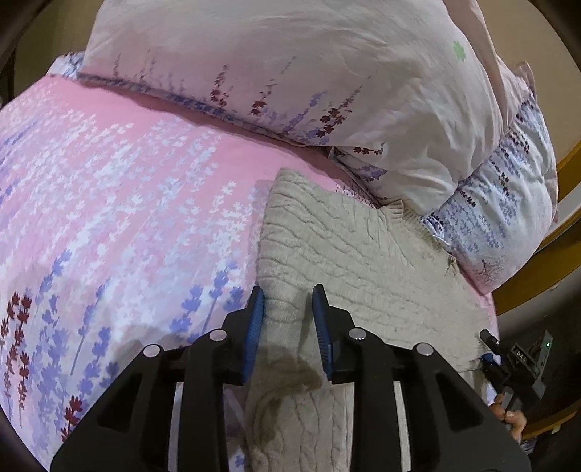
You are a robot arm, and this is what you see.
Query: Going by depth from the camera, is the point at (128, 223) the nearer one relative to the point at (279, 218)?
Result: Yes.
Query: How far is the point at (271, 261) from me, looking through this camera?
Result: The depth is 14.4 centimetres.
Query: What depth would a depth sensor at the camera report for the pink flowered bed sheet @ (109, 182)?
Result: Roughly 10.8 centimetres.
